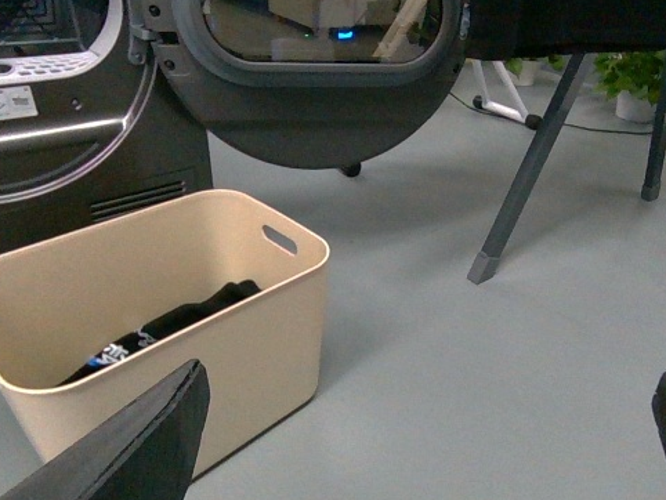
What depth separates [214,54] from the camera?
0.822 meters

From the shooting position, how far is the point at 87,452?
7.5cm

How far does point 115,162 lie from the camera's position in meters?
0.900

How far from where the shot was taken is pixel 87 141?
0.878m

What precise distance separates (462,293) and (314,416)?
0.417 meters

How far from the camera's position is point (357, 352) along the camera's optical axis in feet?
2.900

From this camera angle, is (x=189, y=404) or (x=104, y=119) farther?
(x=104, y=119)

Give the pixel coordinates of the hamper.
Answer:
(261, 322)

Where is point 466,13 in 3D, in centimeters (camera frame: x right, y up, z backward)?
(22.6, 39.9, -93.5)

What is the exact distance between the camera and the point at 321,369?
33.32 inches

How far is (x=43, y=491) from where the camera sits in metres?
0.068

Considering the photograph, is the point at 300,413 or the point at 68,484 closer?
the point at 68,484

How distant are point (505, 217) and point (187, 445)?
41.43 inches

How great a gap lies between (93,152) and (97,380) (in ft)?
1.687

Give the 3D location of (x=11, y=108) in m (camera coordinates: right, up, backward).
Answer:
(-0.453, 0.199, -0.825)

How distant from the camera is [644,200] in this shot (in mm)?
1440
